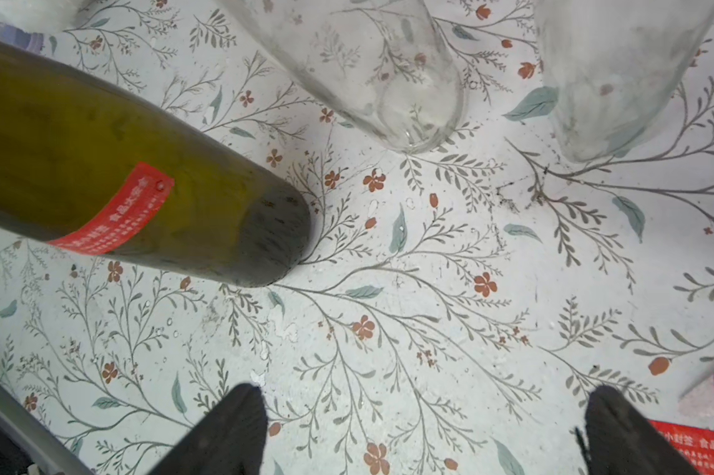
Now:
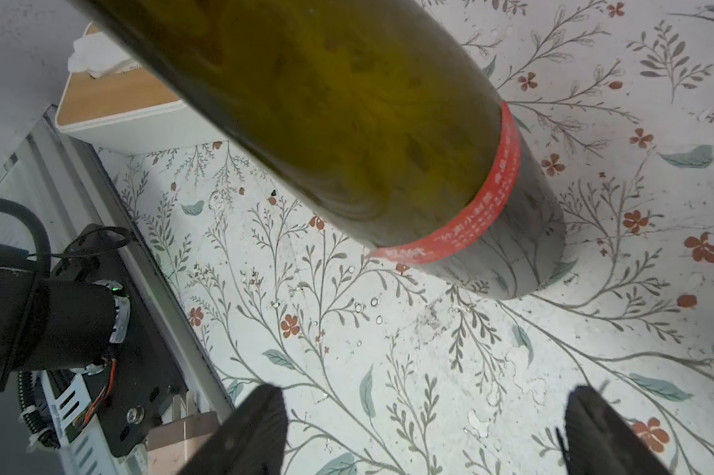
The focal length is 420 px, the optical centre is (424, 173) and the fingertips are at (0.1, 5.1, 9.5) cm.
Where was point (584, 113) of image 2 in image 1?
[288, 109]
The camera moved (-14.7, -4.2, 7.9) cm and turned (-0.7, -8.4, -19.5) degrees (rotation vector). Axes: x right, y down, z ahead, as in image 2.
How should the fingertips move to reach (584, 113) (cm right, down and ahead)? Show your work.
In image 1: (288, 109)
Lens distortion: small
With the camera's turn undone = (288, 109) rotated by (0.7, 8.4, 19.5) degrees = (381, 76)
Shift in x = 381 - 584 = -203 px
Pixels from centre = 381 - 424 = -43 px
Depth = (focal length × move right - pixels from centre × move ahead) / shift = (420 × (-14.7) - (-43) × 7.9) / (-203) = (-6174 - (-339.7)) / (-203) = -5834.3 / (-203) = 28.7 cm
Right of the camera ≈ 11.0 cm
Down from the camera ≈ -3.9 cm
From the fingertips = (right, down, depth) - fingertips = (11.0, -3.9, 28.7) - (0.1, 5.1, 9.5) = (10.9, -9.0, 19.2) cm
Between the fingers? no
